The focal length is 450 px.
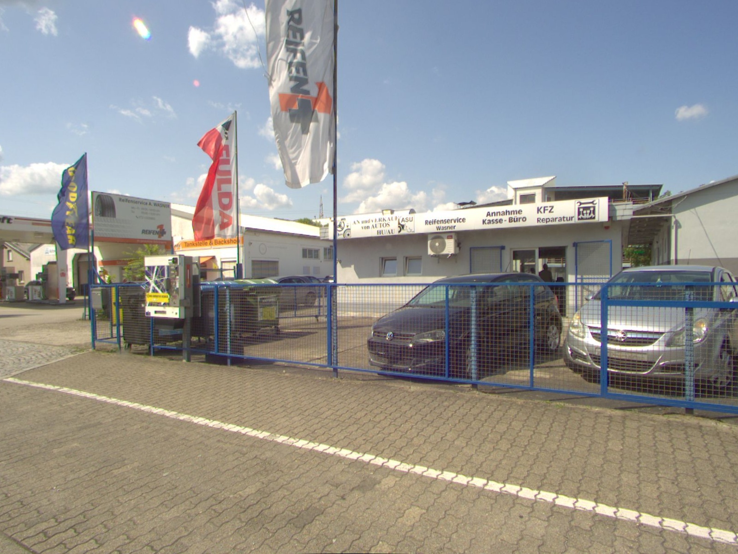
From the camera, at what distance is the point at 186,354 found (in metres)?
7.96

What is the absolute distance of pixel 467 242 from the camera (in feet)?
49.1

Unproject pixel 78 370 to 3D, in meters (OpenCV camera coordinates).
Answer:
(-4.63, 1.43, 6.99)

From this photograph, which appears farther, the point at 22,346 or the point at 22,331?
the point at 22,331

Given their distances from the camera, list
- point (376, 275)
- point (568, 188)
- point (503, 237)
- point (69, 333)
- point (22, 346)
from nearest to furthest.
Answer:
point (22, 346) → point (69, 333) → point (503, 237) → point (376, 275) → point (568, 188)

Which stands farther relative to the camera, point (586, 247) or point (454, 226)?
point (454, 226)

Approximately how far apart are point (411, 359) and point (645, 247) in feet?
208

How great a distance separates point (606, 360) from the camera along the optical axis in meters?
5.52

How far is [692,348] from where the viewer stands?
493 cm

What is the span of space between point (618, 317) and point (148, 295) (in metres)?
7.22

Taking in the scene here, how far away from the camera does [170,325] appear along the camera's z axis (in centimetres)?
761

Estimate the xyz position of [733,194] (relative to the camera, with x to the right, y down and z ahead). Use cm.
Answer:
(2106, -460, 2721)

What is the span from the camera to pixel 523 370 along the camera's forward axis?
6799 millimetres

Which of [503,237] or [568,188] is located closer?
[503,237]

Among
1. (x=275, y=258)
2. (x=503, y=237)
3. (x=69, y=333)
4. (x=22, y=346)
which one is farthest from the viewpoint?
(x=275, y=258)

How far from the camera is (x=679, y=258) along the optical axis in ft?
93.4

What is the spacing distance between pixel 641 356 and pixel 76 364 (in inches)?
332

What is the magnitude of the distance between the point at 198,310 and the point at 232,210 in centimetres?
573

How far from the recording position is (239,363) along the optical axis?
25.9 ft

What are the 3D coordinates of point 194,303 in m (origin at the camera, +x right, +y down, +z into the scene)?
(-3.02, 0.44, 7.72)

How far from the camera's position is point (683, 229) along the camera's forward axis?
28.4 m

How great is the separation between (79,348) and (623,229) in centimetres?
1383

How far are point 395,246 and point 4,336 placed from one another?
11.8m
